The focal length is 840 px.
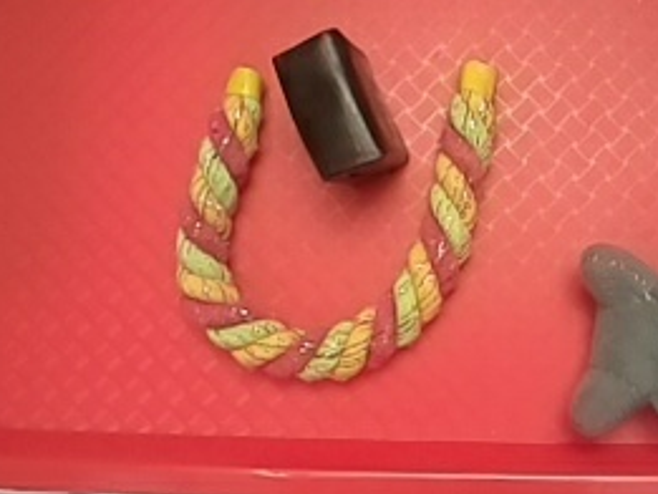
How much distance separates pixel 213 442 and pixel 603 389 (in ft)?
0.45

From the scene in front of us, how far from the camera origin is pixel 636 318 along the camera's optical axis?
10.48 inches

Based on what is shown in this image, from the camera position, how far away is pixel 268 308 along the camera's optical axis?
0.30 m

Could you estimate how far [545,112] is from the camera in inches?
11.59

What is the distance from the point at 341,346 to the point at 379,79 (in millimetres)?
98

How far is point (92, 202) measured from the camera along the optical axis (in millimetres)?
314

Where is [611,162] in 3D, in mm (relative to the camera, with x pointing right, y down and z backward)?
(100, -30, -289)

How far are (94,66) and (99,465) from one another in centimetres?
14.4

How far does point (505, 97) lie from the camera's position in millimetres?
297

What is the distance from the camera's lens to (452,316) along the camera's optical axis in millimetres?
292

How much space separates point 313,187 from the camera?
303mm

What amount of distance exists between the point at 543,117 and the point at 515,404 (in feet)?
0.34

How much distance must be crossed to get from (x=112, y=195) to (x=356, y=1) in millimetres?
114

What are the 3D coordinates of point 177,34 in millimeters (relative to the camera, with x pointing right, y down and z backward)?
(-56, -79, -316)

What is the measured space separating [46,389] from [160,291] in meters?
0.05

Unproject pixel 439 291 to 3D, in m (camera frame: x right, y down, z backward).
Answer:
(0.038, 0.015, -0.286)

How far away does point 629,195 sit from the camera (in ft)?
0.94

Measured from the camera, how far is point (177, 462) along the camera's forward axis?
0.29 meters
